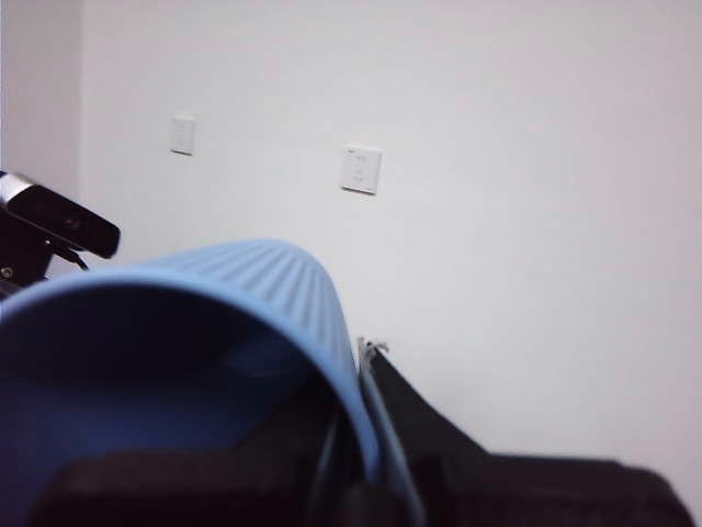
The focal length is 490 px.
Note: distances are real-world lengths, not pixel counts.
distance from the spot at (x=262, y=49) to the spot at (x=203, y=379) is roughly 0.995 m
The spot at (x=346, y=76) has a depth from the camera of 0.966 m.
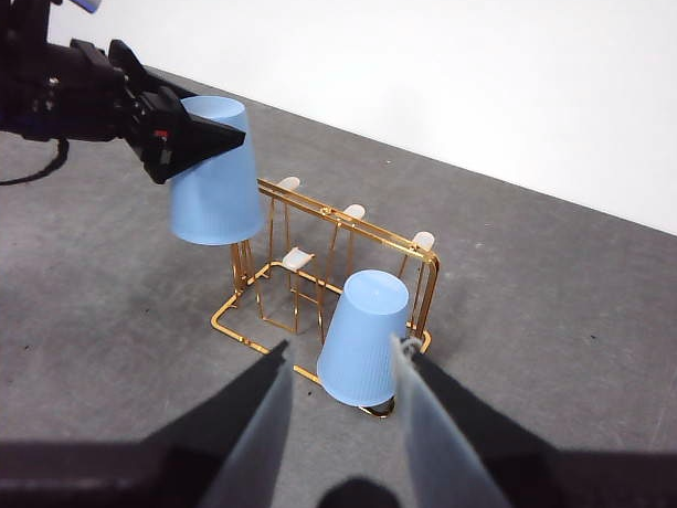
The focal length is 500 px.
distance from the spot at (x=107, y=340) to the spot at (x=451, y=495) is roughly 0.518 m
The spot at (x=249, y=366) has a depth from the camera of 0.522 m.
